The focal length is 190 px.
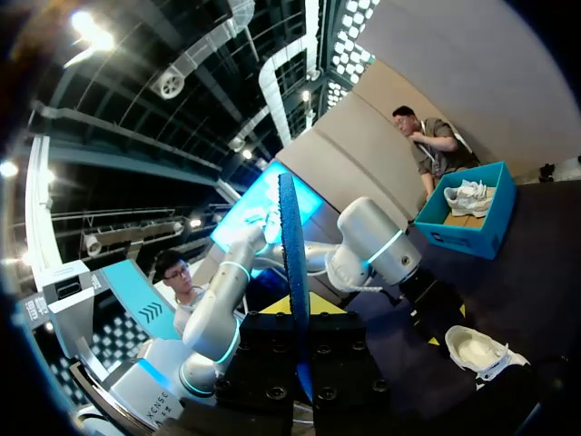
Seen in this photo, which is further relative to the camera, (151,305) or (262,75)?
(262,75)

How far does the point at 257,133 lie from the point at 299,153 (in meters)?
5.029

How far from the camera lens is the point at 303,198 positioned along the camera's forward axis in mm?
1869

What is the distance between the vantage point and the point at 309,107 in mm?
6138

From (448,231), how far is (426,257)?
22.3cm

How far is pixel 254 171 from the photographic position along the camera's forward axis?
716.5 centimetres

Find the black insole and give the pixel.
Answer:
(293, 272)

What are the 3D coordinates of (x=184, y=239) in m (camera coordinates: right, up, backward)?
(-4.513, -0.606, -6.261)

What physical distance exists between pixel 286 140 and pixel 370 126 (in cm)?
539.9

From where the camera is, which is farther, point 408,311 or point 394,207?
point 394,207

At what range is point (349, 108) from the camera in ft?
6.807

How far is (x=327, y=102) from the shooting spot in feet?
19.739

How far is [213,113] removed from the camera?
4.338 meters

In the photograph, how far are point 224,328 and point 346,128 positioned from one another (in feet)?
7.686

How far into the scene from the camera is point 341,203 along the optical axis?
200.5cm

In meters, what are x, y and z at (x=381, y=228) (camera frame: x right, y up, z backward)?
(0.153, -0.010, -0.351)

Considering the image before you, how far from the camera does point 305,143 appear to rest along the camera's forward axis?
202.4 cm

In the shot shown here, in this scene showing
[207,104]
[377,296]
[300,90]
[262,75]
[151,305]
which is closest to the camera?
[377,296]
